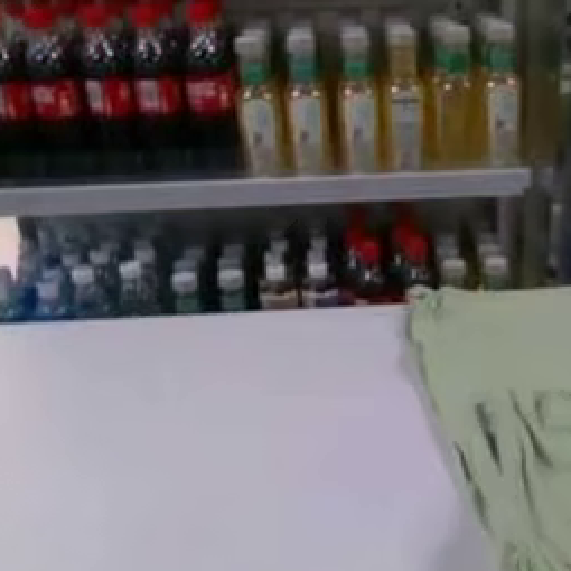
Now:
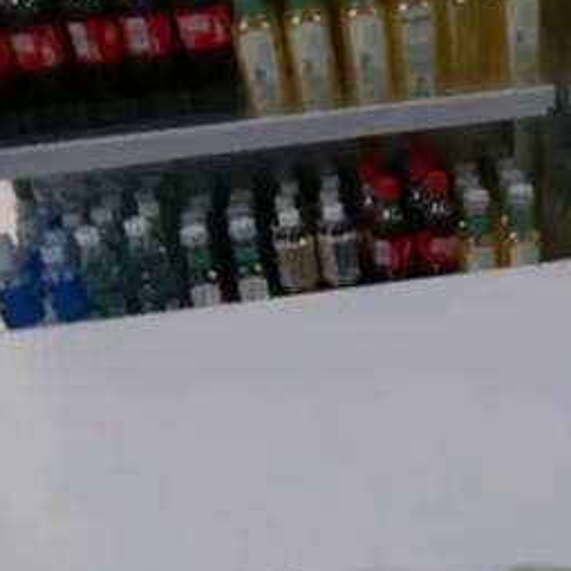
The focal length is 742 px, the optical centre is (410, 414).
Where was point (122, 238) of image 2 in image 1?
[116, 279]
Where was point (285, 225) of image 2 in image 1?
[271, 278]
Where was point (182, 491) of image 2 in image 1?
[119, 458]
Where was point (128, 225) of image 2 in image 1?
[123, 267]
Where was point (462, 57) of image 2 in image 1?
[446, 137]
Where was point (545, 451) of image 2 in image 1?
[445, 445]
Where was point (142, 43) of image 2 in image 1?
[151, 103]
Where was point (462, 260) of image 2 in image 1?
hidden
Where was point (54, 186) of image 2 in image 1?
[58, 230]
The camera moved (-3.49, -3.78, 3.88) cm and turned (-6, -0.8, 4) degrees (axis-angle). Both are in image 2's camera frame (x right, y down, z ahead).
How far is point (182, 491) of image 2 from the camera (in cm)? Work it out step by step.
Match in image 1: (119, 458)
Lens distortion: small
With the camera's turn undone = (119, 458) rotated by (6, 0.8, -4) degrees = (133, 400)
Disparity in y = 400 - 491 = -91 px
Pixels from centre = 400 - 414 = -14 px
Depth = (focal length * move down - pixels from centre * move ahead) / disparity = (742 * (-3.78) - (-14) * 3.88) / (-91) = (-2804.76 - (-54.32)) / (-91) = -2750.44 / (-91) = 30.2 cm
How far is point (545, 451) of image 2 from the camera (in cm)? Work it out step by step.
Match in image 1: (445, 445)
Lens distortion: small
With the camera's turn undone = (445, 445) rotated by (6, 0.8, -4) degrees = (455, 364)
Disparity in x = 455 - 545 = -90 px
Pixels from centre = 455 - 410 = 45 px
Depth = (focal length * move right - pixels from centre * move ahead) / disparity = (742 * (-3.49) - 45 * 3.88) / (-90) = (-2589.58 - 174.6) / (-90) = -2764.18 / (-90) = 30.7 cm
